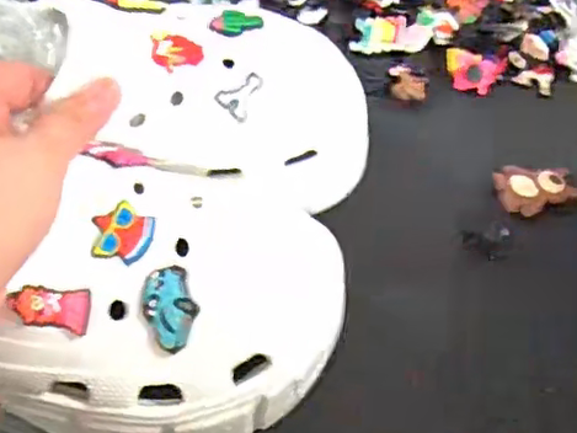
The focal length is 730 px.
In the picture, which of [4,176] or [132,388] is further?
[132,388]

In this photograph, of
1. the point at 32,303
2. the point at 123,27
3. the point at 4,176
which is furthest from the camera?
the point at 123,27

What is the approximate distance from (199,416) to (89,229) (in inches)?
3.50

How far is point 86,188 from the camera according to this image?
302 millimetres

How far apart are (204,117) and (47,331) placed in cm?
11.6

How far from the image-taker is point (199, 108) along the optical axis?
333 mm

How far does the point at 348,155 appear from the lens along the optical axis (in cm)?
37.2

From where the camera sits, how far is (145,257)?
0.299 metres

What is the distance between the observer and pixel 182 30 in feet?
1.121

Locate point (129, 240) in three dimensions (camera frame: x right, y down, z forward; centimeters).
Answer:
(-6.5, 1.0, 29.8)

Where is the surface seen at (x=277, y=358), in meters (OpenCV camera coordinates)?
(-0.005, 0.058, 0.302)

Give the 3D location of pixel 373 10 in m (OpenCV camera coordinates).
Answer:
(0.055, -0.133, 0.474)

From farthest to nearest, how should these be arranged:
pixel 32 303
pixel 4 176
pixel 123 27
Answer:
pixel 123 27 → pixel 32 303 → pixel 4 176

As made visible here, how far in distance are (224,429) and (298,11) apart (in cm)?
28.7

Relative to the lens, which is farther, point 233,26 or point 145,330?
point 233,26

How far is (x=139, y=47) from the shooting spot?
1.068 ft

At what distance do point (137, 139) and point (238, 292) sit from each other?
0.283 ft

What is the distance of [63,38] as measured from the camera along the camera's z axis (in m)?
0.316

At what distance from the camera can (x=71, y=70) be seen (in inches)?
12.21

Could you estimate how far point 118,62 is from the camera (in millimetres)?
318

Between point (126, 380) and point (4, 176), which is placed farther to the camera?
point (126, 380)

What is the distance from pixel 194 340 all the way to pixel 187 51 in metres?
0.132

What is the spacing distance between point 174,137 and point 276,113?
1.91 inches
